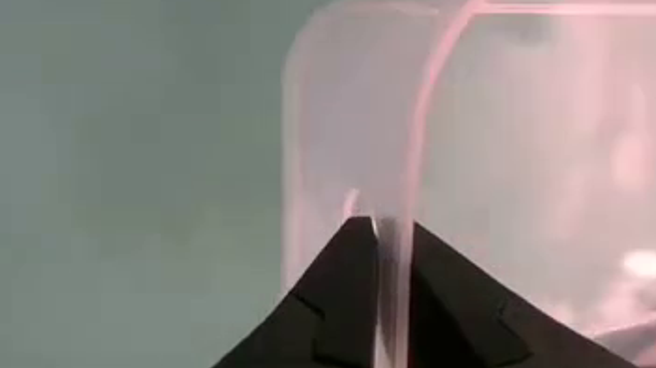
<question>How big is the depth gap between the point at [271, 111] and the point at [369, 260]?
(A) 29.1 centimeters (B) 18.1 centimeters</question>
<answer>B</answer>
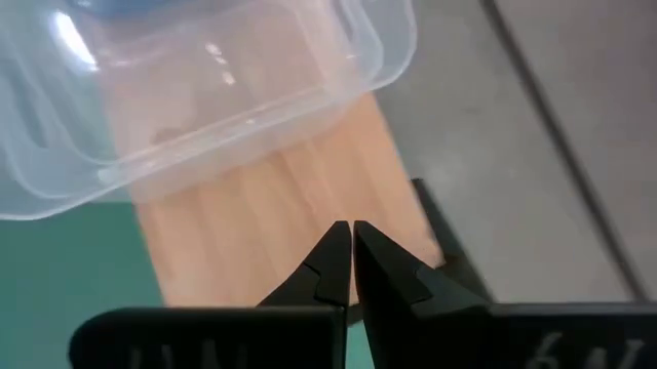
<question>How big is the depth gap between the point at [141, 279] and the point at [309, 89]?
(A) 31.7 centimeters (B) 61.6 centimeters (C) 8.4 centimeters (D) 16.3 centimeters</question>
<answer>C</answer>
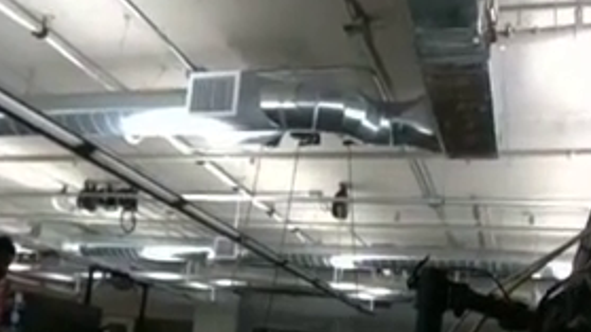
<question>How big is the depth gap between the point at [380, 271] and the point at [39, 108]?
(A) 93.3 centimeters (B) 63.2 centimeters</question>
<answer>A</answer>
